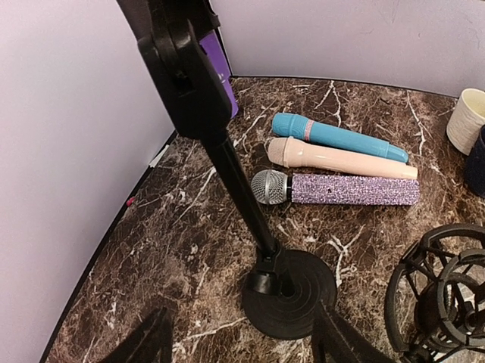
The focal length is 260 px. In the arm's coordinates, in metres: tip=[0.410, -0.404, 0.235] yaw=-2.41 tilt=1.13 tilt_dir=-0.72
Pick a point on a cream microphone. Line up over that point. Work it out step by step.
Cream microphone: pixel (286, 151)
Spot straight below the gripper: (288, 347)
Error right in the image: about 0.031 m
Error up in the image: about 0.262 m
Image right, in the arm's axes = (cos(yaw), sin(yaw)) = (cos(-2.41), sin(-2.41)) = (-0.744, -0.668)
Image up, in the arm's axes = (-sin(yaw), cos(yaw)) = (0.668, -0.744)
Move = error right * image right + error up * image up = 0.031 * (-0.744, -0.668) + 0.262 * (0.668, -0.744) = (0.152, -0.216) m
Target = tip + move = (0.410, -0.404) + (0.152, -0.216) = (0.562, -0.620) m
Distance to move = sqrt(0.152^2 + (-0.216)^2) = 0.264 m
Lined up before moving (within 0.02 m)? 0.264 >= 0.02, so no
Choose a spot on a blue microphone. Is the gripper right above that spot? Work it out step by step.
Blue microphone: pixel (289, 125)
Spot straight below the gripper: (288, 347)
Error right in the image: about 0.044 m
Error up in the image: about 0.323 m
Image right, in the arm's axes = (cos(yaw), sin(yaw)) = (cos(-2.41), sin(-2.41)) = (-0.744, -0.668)
Image up, in the arm's axes = (-sin(yaw), cos(yaw)) = (0.668, -0.744)
Move = error right * image right + error up * image up = 0.044 * (-0.744, -0.668) + 0.323 * (0.668, -0.744) = (0.183, -0.270) m
Target = tip + move = (0.410, -0.404) + (0.183, -0.270) = (0.593, -0.674) m
Distance to move = sqrt(0.183^2 + (-0.270)^2) = 0.326 m
Lined up (within 0.02 m)? 0.326 >= 0.02, so no
